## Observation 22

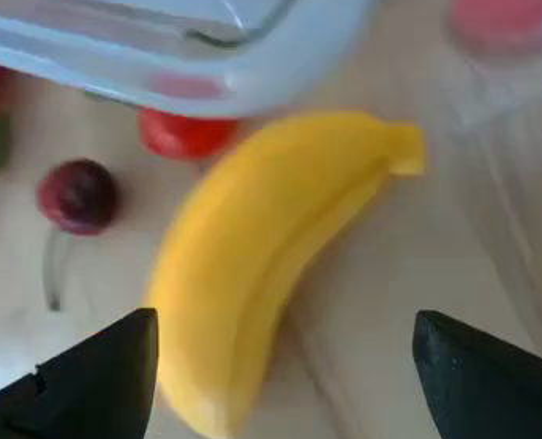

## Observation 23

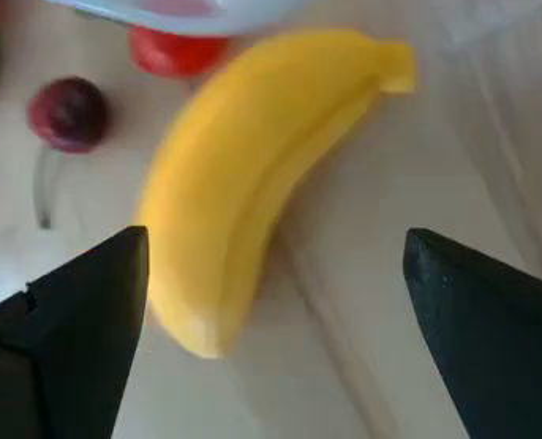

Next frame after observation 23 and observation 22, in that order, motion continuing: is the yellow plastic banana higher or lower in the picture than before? Lower
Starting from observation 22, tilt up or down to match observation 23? Down
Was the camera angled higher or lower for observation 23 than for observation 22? Lower
